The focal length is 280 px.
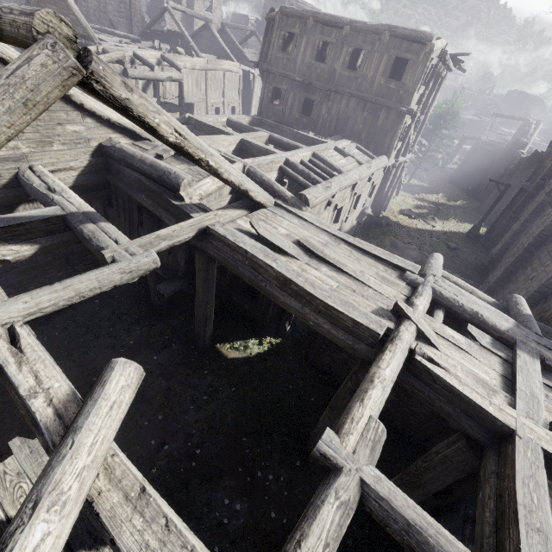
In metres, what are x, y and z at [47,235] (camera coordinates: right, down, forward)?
(-4.66, -0.83, 5.62)

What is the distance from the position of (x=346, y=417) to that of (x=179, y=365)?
738 cm

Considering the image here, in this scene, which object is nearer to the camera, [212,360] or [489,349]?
[489,349]

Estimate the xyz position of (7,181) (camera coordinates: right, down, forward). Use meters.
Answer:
(-6.43, -2.26, 6.60)

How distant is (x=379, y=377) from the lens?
4047mm

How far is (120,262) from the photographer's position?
4848 mm

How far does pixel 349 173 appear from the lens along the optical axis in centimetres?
1042

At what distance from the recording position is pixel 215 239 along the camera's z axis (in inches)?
252

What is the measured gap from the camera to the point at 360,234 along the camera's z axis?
19922 mm

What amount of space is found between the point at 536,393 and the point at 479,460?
1.44 meters

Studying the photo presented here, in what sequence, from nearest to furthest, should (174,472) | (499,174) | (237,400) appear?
(174,472), (237,400), (499,174)

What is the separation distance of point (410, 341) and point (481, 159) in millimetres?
39573

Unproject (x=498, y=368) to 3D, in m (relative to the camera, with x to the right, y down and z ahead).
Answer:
(4.01, 1.67, 4.97)

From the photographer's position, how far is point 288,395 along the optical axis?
947 centimetres

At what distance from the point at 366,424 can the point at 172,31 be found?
125ft

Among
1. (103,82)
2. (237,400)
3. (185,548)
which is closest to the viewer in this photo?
(185,548)

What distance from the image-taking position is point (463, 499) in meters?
5.26

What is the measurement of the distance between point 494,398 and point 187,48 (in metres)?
31.6

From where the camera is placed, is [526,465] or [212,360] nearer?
[526,465]

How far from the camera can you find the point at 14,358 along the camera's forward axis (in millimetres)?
3303

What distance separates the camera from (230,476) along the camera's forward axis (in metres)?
7.49

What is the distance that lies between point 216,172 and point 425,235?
69.5 ft

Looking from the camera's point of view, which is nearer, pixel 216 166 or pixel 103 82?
pixel 103 82
